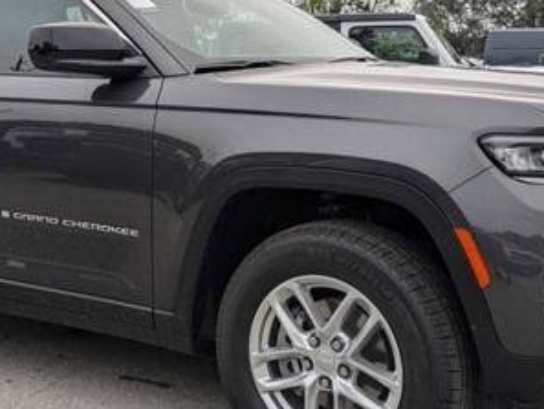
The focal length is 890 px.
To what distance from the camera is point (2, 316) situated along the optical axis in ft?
15.9

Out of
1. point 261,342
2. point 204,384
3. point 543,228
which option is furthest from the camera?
point 204,384

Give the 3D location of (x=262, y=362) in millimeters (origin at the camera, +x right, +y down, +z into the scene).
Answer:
(-32, 517, 2985)

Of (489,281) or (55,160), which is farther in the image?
(55,160)

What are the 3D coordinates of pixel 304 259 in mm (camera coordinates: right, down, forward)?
(102, 171, 2832)

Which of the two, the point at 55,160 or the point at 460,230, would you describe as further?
the point at 55,160

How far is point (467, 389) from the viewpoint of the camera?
2.72 metres

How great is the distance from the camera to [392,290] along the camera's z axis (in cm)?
270

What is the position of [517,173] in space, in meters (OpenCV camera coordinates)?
(0.69, -0.09, 2.58)

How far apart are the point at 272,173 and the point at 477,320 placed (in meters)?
0.76

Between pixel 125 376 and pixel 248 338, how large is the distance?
1137 mm

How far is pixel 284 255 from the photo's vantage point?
2.87 metres

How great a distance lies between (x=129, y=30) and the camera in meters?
3.26

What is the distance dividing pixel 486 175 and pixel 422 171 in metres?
0.18

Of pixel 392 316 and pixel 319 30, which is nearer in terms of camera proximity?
pixel 392 316

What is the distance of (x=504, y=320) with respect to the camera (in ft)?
8.56

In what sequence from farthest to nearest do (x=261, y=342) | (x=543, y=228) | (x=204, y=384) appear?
(x=204, y=384)
(x=261, y=342)
(x=543, y=228)

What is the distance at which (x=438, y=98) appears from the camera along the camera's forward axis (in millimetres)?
2705

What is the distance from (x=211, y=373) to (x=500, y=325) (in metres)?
1.72

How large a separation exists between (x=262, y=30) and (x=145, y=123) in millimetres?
908

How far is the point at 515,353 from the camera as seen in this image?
2.62 m

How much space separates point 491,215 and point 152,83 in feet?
4.20

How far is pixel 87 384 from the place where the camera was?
151 inches
